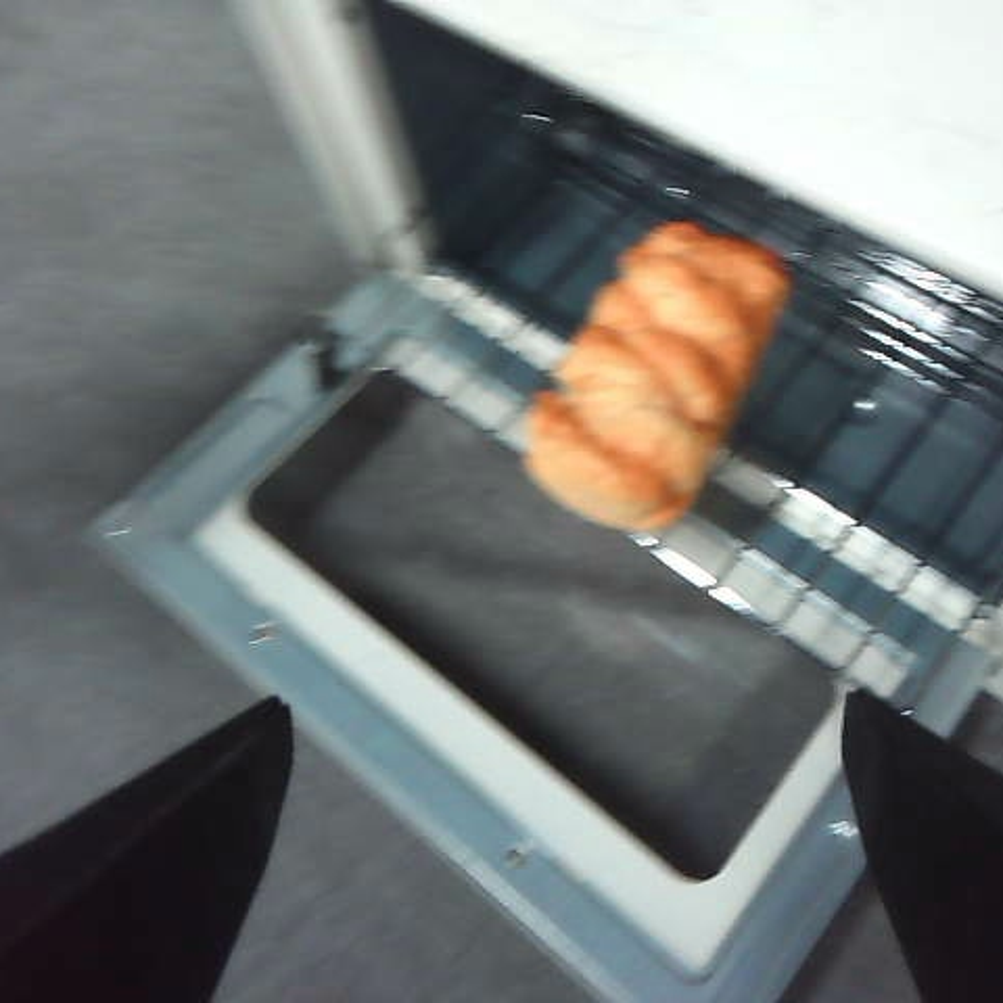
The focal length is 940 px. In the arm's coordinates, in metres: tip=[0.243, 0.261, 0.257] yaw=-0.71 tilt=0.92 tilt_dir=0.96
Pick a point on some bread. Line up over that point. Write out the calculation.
Bread: at (655, 375)
Going straight down, the gripper lands at: (641, 924)
Offset right in the picture ≈ 0.013 m
Offset up in the picture ≈ 0.138 m
Picture right, in the arm's axes = (cos(yaw), sin(yaw)) = (cos(-0.71), sin(-0.71)) = (0.758, -0.652)
Picture up, in the arm's axes = (-sin(yaw), cos(yaw)) = (0.652, 0.758)
Move = offset right × picture right + offset up × picture up = 0.013 × (0.758, -0.652) + 0.138 × (0.652, 0.758) = (0.100, 0.096) m
New position = tip + move = (0.243, 0.261) + (0.100, 0.096) = (0.343, 0.357) m
Distance to move = √(0.100² + 0.096²) = 0.139 m
Lined up before moving (within 0.02 m)? 0.139 ≥ 0.02, so no
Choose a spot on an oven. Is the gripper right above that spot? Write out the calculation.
Oven: at (955, 502)
Going straight down, the gripper lands at: (641, 924)
Offset right in the picture ≈ 0.126 m
Offset up in the picture ≈ 0.151 m
Picture right, in the arm's axes = (cos(yaw), sin(yaw)) = (cos(-0.71), sin(-0.71)) = (0.758, -0.652)
Picture up, in the arm's axes = (-sin(yaw), cos(yaw)) = (0.652, 0.758)
Move = offset right × picture right + offset up × picture up = 0.126 × (0.758, -0.652) + 0.151 × (0.652, 0.758) = (0.194, 0.032) m
New position = tip + move = (0.243, 0.261) + (0.194, 0.032) = (0.437, 0.293) m
Distance to move = √(0.194² + 0.032²) = 0.197 m
Lined up (within 0.02 m)? 0.197 ≥ 0.02, so no
